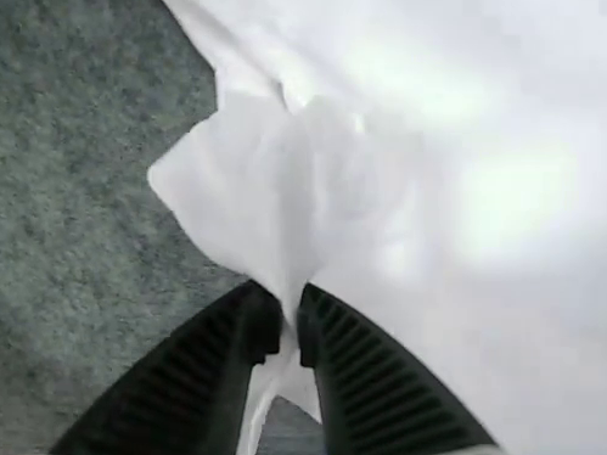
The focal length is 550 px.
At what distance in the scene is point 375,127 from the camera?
0.510 feet

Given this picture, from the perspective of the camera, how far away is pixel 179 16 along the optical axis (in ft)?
0.50

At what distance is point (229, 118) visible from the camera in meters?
0.16

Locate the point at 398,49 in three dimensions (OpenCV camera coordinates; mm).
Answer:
(26, -48, 148)

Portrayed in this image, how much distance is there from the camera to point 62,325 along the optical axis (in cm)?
22.3

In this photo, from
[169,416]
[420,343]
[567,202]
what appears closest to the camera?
[169,416]

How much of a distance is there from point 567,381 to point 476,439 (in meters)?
0.12

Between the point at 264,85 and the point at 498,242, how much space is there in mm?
84

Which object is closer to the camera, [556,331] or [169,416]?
[169,416]

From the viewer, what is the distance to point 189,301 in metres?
0.20

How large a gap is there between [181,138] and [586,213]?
0.12 m

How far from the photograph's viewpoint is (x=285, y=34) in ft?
0.50

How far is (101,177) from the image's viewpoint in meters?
0.18

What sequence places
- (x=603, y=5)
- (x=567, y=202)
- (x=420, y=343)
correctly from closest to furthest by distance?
1. (x=603, y=5)
2. (x=567, y=202)
3. (x=420, y=343)

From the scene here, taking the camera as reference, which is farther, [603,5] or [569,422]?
[569,422]

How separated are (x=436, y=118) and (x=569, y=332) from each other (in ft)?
0.28

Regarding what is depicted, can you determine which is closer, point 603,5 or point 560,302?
point 603,5

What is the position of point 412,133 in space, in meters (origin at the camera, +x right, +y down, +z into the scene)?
(0.031, -0.027, 0.155)

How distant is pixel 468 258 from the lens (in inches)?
6.67

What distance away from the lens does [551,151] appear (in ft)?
0.51

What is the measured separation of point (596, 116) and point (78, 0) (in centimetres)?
14.6

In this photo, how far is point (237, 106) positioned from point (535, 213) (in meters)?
0.09

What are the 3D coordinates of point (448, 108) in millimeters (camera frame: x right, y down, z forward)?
(40, -33, 152)
